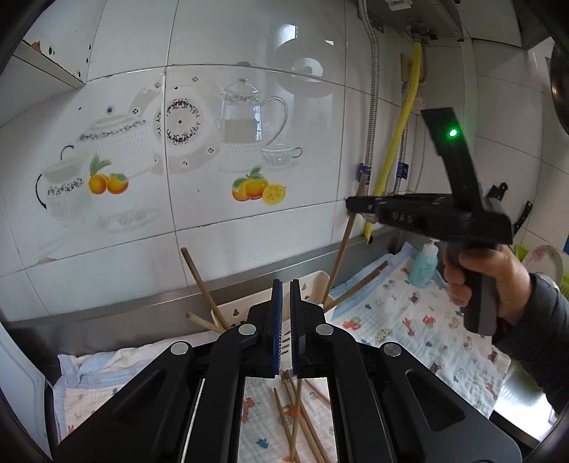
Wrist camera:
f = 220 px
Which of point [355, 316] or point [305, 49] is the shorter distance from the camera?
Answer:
The closer one is point [305, 49].
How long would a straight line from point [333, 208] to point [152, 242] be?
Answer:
Approximately 14.4 inches.
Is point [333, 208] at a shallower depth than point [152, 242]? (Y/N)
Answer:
N
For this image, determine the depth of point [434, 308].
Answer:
The camera is 17.5 inches from point [434, 308].
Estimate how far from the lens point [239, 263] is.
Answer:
It's roughly 15.6 inches from the lens.
